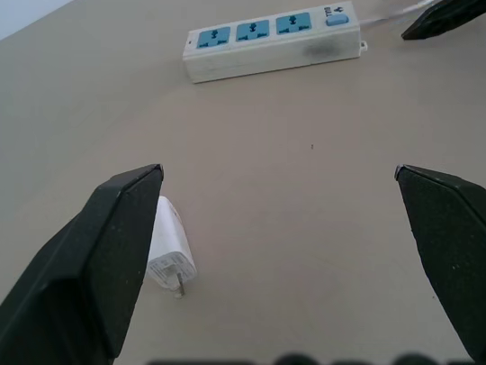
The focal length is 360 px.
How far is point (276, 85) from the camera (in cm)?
33.5
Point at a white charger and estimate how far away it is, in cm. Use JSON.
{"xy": [171, 268], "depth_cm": 20.9}
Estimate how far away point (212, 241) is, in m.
0.24
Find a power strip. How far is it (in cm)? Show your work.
Pixel: (323, 33)
Endpoints: (184, 60), (359, 28)
Span in the image = sqrt((359 - 184)^2 + (60 - 28)^2) = 178 px
True span: about 16.5 cm
Distance from the camera = focal length * true span / span in the image = 360 * 16.5 / 178 = 33.4 cm
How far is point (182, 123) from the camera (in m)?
0.33
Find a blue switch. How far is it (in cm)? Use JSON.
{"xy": [336, 20], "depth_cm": 32.2}
